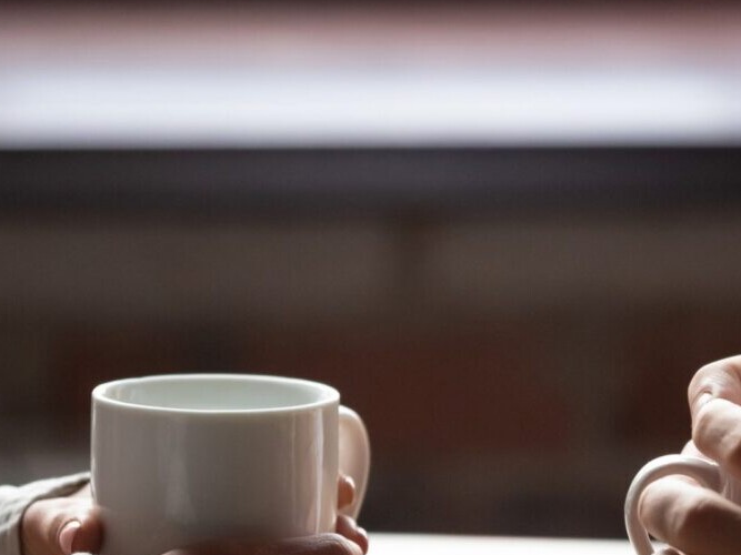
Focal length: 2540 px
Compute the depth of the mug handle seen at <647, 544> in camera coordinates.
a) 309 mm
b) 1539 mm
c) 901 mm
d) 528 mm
c
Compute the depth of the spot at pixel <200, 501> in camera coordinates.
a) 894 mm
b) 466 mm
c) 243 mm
a
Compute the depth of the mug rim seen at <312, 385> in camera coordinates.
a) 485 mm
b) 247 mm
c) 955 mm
c
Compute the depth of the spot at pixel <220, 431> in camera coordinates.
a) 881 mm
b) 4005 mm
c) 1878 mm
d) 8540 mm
a
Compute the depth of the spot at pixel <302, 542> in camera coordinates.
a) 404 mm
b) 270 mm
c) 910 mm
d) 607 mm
c
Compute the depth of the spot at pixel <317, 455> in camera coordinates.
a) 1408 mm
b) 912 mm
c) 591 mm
b
